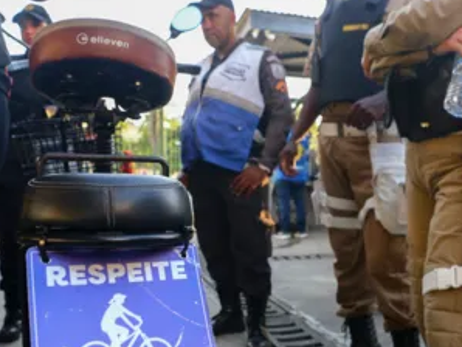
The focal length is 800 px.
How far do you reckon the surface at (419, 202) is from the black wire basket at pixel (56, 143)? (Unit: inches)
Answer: 38.5 in
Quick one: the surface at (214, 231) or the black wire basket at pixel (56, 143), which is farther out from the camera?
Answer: The surface at (214, 231) is the more distant one.
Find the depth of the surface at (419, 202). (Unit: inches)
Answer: Roughly 81.9 in from the viewpoint.
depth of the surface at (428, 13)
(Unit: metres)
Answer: That's 1.782 m.
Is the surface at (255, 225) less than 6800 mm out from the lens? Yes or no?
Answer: yes
